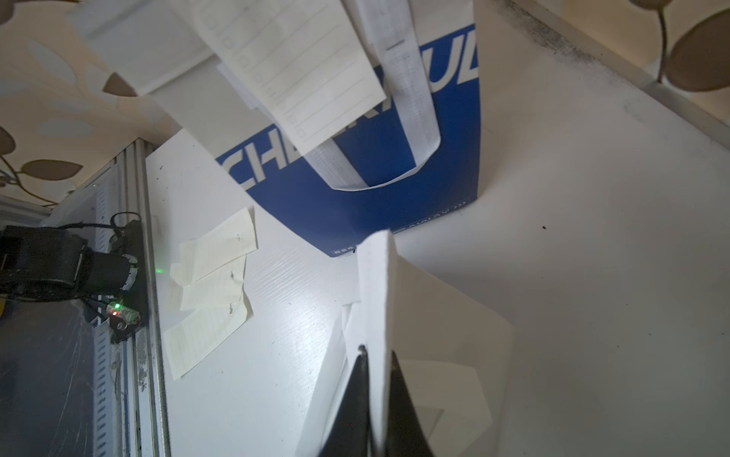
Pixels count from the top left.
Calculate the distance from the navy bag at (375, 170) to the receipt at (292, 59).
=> Estimated: 9.9 cm.
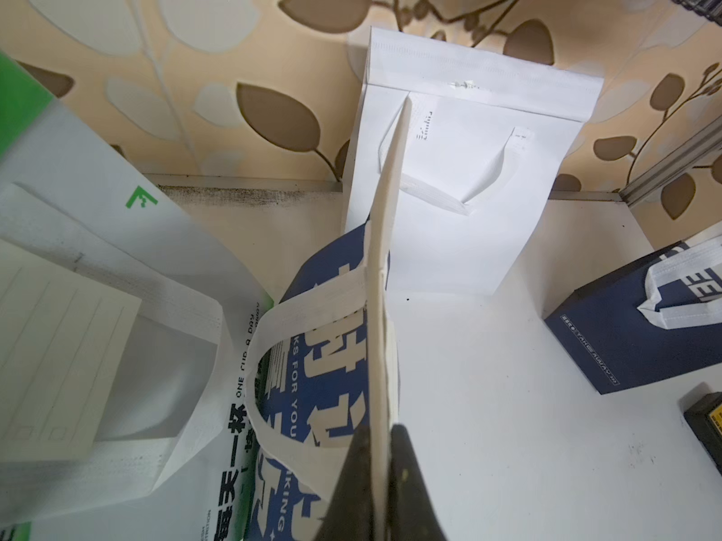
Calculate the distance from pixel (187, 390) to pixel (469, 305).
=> Estimated: 34.7 cm.
